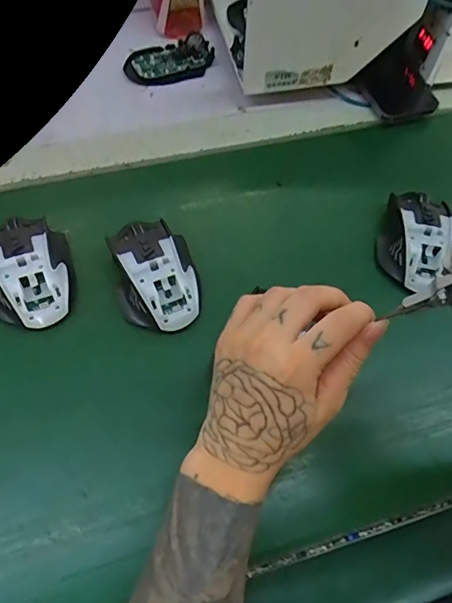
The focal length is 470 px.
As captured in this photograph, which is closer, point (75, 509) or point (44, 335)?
point (75, 509)

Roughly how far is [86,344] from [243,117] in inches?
12.92

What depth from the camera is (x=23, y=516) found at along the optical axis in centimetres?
34.2

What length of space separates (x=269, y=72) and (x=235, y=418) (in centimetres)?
41.1

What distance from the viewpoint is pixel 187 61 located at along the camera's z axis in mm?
597

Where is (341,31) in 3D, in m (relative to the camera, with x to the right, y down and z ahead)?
(0.122, -0.285, 0.499)

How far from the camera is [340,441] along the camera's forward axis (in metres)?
0.433

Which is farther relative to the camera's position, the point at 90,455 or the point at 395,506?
the point at 395,506

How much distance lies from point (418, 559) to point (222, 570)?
15.9 centimetres

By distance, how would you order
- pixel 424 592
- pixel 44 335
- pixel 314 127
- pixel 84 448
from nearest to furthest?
pixel 424 592 → pixel 84 448 → pixel 44 335 → pixel 314 127

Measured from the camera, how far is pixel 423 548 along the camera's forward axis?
340 mm

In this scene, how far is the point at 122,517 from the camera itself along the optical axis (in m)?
0.345

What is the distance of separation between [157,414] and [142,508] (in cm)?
7.1

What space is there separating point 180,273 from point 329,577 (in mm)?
260

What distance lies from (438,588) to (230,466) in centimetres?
18.1

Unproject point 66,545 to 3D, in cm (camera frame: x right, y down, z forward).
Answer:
(-11.3, 17.3, 33.5)

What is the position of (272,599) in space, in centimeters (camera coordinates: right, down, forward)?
(3.3, 21.1, 33.5)

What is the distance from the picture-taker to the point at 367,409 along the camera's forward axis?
1.368 feet

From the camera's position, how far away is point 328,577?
0.332 m

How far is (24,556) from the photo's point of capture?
0.330 metres

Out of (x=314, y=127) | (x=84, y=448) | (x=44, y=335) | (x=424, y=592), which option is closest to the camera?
(x=424, y=592)

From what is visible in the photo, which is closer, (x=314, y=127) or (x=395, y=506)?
(x=395, y=506)

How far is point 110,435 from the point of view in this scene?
1.232 ft
